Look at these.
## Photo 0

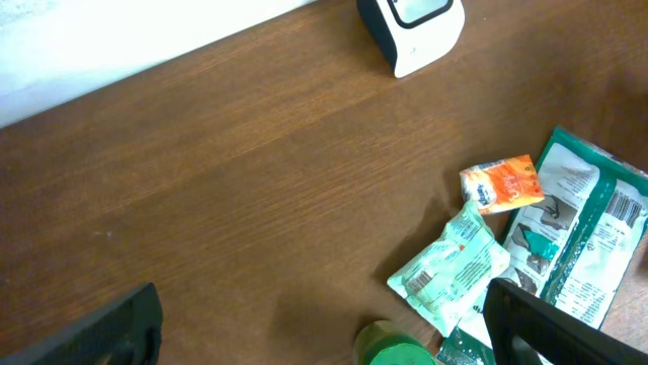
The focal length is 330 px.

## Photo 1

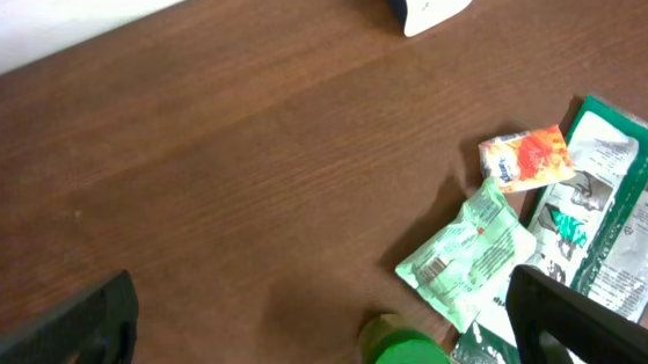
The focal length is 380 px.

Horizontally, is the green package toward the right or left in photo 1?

Right.

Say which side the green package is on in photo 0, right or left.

Right.

